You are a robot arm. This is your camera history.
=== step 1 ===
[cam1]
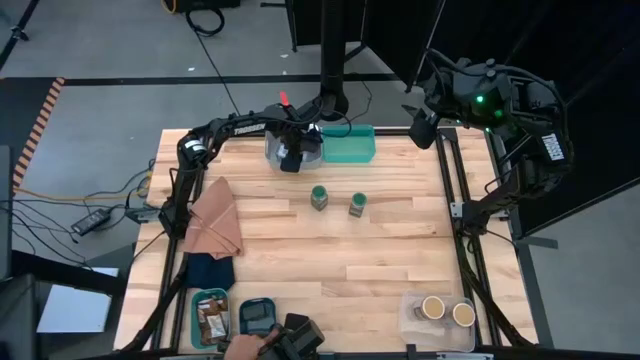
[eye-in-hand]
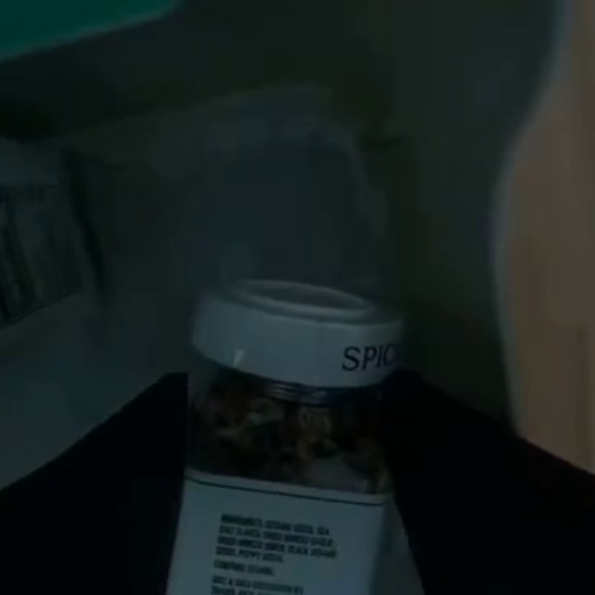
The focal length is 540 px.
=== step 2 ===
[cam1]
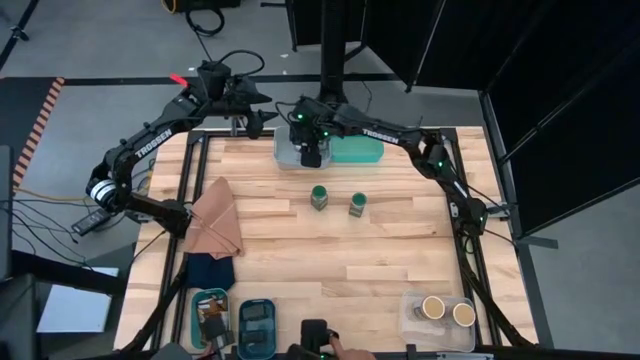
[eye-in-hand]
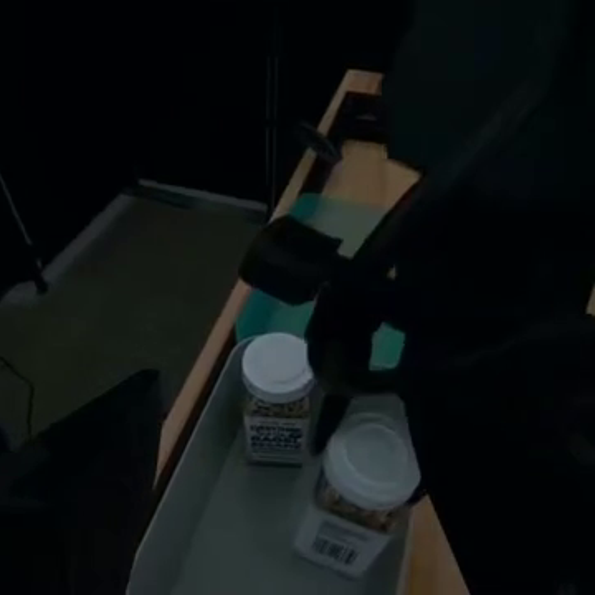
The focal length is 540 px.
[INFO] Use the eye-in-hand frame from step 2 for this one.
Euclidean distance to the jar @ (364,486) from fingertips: 154 mm
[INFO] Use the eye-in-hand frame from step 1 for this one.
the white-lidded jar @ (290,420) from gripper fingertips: 21 mm
